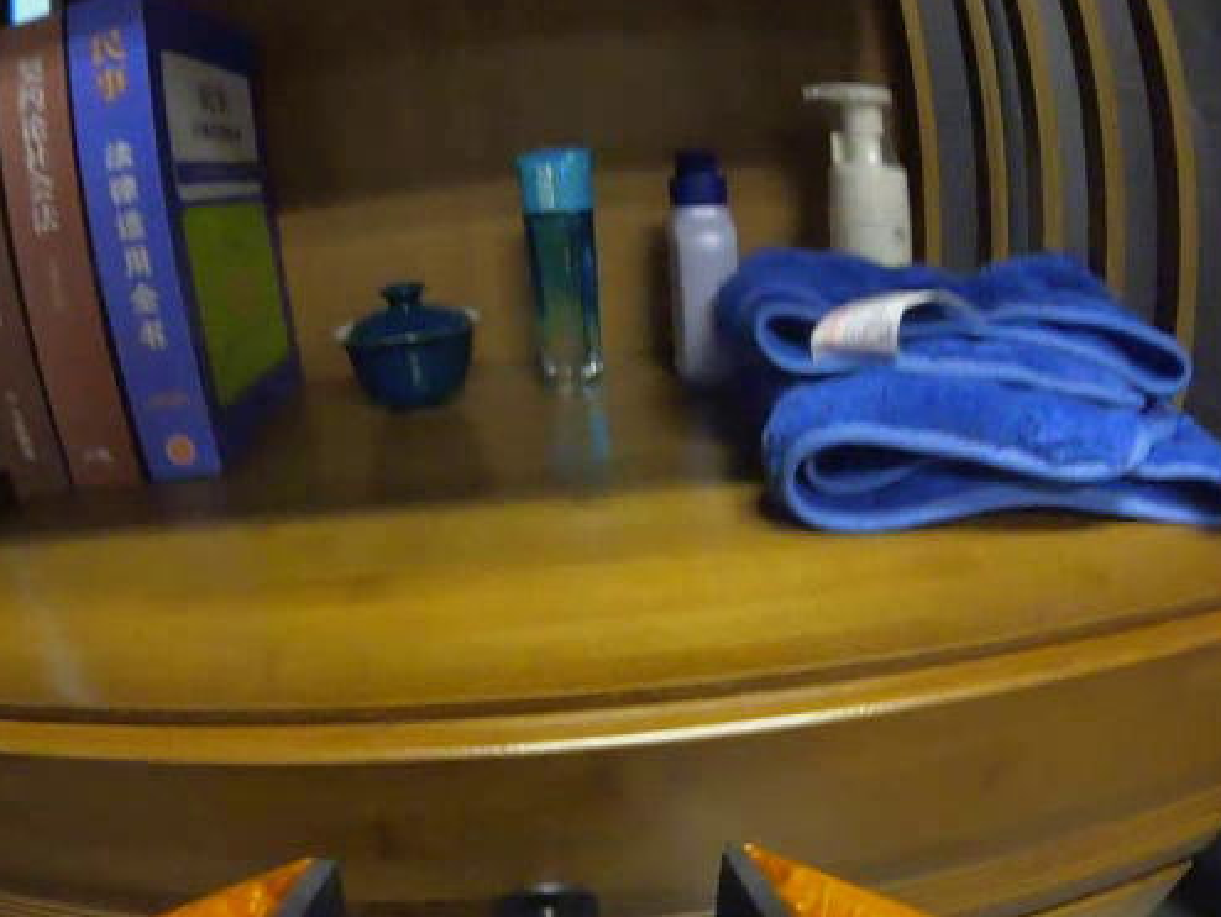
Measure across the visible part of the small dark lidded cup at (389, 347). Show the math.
Physical span ≈ 6.3 cm
Edge pixels: (342, 347), (473, 347)
Apparent span = 473 - 342 = 131 px
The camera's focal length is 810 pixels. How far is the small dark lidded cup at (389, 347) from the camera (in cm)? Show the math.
Depth = focal length · physical span / apparent span = 810 · 6.3 / 131 = 39.0 cm
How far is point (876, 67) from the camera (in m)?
0.39
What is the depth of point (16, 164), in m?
0.27
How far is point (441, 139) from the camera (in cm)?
42.2
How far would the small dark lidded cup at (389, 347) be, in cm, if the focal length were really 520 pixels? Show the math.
Depth = focal length · physical span / apparent span = 520 · 6.3 / 131 = 25.0 cm
